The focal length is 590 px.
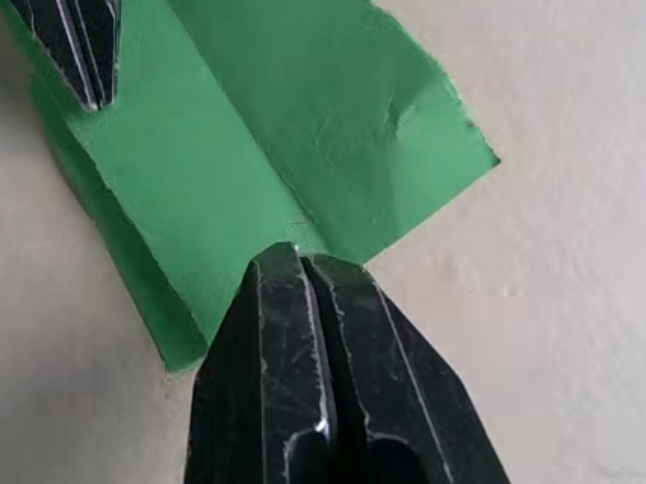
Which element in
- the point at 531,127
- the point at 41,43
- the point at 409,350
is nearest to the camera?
the point at 409,350

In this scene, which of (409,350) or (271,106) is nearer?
(409,350)

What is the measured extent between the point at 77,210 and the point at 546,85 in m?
0.12

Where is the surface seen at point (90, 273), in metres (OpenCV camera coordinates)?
(-0.049, 0.007, 0.120)

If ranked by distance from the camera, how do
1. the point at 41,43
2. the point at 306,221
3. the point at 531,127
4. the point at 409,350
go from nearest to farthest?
the point at 409,350 < the point at 41,43 < the point at 306,221 < the point at 531,127

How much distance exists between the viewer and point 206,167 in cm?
13.0

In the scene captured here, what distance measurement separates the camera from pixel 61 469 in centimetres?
10.9

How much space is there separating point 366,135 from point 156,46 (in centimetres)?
5.4

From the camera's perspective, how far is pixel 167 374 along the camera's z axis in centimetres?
11.8

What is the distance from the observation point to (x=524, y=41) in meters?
0.16

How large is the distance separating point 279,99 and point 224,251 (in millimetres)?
39

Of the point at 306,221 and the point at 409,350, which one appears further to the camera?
the point at 306,221

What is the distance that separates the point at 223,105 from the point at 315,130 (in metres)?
0.02

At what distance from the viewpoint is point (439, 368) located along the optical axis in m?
0.07

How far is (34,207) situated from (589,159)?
0.436ft

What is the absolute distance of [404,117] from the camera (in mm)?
143

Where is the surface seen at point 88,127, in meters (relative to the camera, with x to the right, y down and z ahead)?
(-0.053, -0.025, 0.127)

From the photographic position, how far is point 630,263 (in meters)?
0.15

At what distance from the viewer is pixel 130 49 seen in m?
0.13

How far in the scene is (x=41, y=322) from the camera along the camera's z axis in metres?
0.12

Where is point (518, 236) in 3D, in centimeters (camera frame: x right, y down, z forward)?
(4.5, -0.1, 14.2)

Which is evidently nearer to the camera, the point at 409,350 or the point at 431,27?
the point at 409,350

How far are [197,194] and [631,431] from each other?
0.10m
